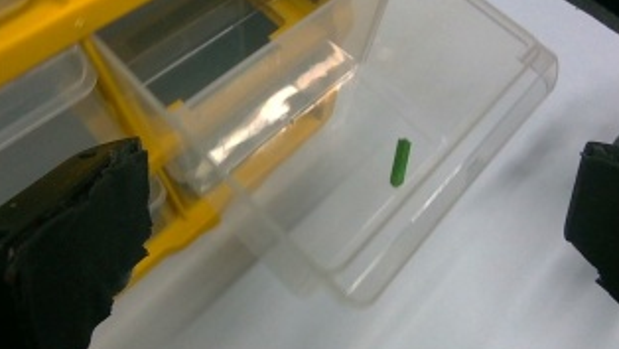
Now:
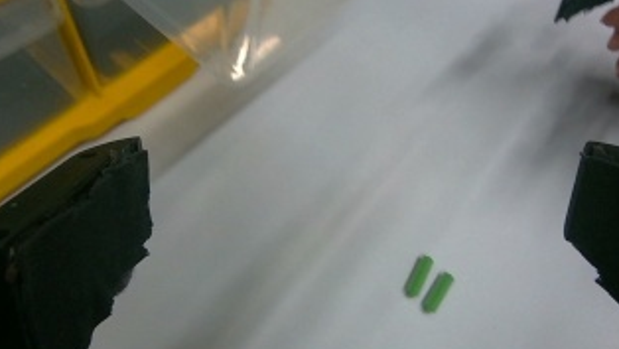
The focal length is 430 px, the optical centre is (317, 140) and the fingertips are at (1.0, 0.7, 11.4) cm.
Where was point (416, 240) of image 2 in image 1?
out of view
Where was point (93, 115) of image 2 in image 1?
[181, 237]
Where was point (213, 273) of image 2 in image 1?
out of view
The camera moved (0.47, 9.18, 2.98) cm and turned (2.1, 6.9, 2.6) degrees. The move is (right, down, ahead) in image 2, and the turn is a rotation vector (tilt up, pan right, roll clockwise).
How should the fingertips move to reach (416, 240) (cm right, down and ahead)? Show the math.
Match in image 1: out of view, so can't triangulate
Depth ≈ 25.6 cm
Right of the camera = (x - centre x) * depth / focal length = (416 - 317) * 25.6 / 430 = 5.9 cm
Down from the camera = (y - centre y) * depth / focal length = (240 - 140) * 25.6 / 430 = 6.0 cm
From the fingertips = (right, down, depth) - fingertips = (5.9, 6.0, 25.6) - (1.0, 0.7, 11.4) = (4.9, 5.3, 14.2) cm
Between the fingers? no
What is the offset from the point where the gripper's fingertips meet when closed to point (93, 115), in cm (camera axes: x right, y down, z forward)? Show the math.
Match in image 1: (181, 237)
Lens distortion: small
Without the rotation = (181, 237) rotated by (-2.1, -6.9, -2.6) degrees = (125, 266)
Shift in y = 266 - 115 = 151 px
Pixels from centre = 266 - 140 = 126 px
Depth = (focal length * move down - pixels from centre * move ahead) / shift = (430 * 9.18 - 126 * 2.98) / 151 = (3947.4 - 375.48) / 151 = 3571.92 / 151 = 23.7 cm
Right of the camera = (x - centre x) * depth / focal length = (93 - 317) * 23.7 / 430 = -12.3 cm
Down from the camera = (y - centre y) * depth / focal length = (115 - 140) * 23.7 / 430 = -1.4 cm
From the fingertips = (right, down, depth) - fingertips = (-12.3, -1.4, 23.7) - (1.0, 0.7, 11.4) = (-13.3, -2.1, 12.3) cm
Between the fingers? no
